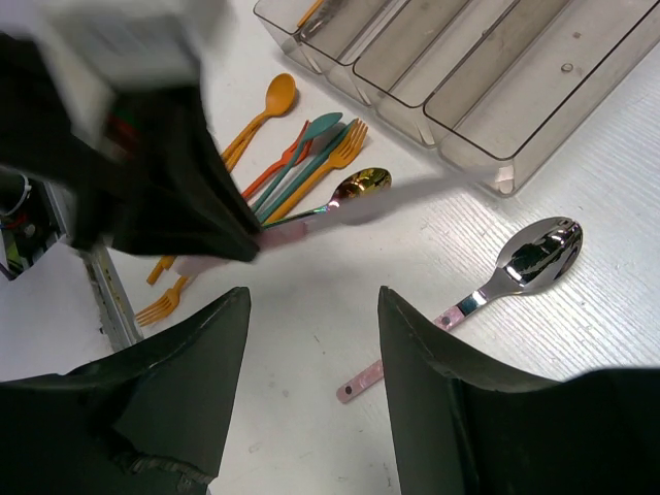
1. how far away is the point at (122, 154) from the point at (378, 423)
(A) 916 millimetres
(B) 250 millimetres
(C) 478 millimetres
B
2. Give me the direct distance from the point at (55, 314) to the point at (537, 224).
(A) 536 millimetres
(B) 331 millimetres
A
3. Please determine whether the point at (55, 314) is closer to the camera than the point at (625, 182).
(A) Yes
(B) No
B
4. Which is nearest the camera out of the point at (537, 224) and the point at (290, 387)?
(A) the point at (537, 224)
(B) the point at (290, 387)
A
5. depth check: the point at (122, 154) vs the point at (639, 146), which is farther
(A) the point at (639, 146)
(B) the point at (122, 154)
A
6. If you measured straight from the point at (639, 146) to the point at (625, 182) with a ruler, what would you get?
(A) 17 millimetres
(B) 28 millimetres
B
